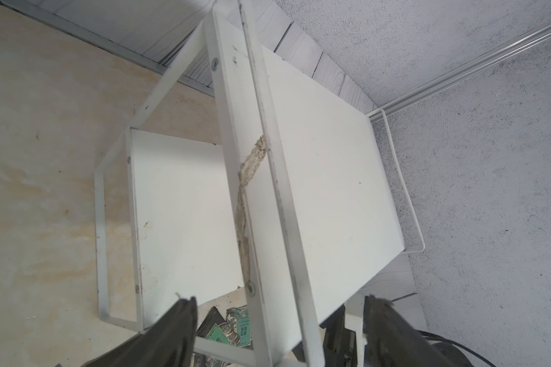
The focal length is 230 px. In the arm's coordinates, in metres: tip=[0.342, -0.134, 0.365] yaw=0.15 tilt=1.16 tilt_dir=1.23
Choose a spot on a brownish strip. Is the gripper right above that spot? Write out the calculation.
Brownish strip: pixel (253, 162)
Going straight down, the gripper lands at: (86, 304)
Gap right in the image ≈ -0.001 m
Gap up in the image ≈ 0.071 m
Image right, in the arm's axes = (cos(yaw), sin(yaw)) = (cos(0.15), sin(0.15)) = (0.989, 0.149)
Image up, in the arm's axes = (-sin(yaw), cos(yaw)) = (-0.149, 0.989)
Move = gap right × image right + gap up × image up = -0.001 × (0.989, 0.149) + 0.071 × (-0.149, 0.989) = (-0.012, 0.070) m
Goal = tip + move = (0.342, -0.134) + (-0.012, 0.070) = (0.330, -0.064) m
Distance to move = √((-0.012)² + 0.070²) = 0.071 m
Lined up (within 0.02 m)? 0.071 ≥ 0.02, so no
